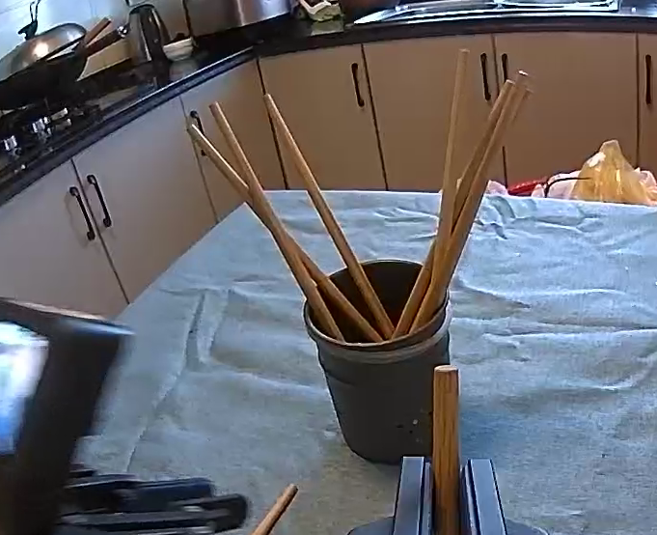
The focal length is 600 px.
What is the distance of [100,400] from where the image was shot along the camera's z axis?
19.4cm

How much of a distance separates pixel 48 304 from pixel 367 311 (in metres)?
1.010

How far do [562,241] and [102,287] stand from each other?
1.063 meters

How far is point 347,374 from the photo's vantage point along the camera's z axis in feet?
1.036

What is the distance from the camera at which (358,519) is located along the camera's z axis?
318mm

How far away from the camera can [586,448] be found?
1.049 feet

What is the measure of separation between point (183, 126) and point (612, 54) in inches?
42.49

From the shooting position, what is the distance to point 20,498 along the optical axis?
0.166 m

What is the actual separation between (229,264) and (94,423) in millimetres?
433

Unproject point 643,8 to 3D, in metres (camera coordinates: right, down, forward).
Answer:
(0.768, -0.692, 1.266)

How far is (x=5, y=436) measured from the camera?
0.555 feet

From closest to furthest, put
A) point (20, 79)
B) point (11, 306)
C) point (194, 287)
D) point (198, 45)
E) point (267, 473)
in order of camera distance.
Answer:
1. point (11, 306)
2. point (267, 473)
3. point (194, 287)
4. point (20, 79)
5. point (198, 45)

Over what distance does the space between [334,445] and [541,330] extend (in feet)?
0.584

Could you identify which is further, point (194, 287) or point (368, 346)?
point (194, 287)

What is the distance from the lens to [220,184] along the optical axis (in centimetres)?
163.4

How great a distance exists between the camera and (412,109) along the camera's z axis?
62.61 inches

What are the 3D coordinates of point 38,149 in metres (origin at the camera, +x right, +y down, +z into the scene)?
(-0.639, -0.263, 1.168)

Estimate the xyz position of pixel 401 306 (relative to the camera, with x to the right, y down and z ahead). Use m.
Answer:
(0.043, 0.023, 0.351)

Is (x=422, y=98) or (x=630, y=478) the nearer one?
(x=630, y=478)

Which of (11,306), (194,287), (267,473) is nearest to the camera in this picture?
(11,306)

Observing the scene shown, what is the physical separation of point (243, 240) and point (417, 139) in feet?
3.544

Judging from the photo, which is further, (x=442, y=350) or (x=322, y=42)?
(x=322, y=42)

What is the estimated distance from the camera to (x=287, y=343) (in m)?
0.478
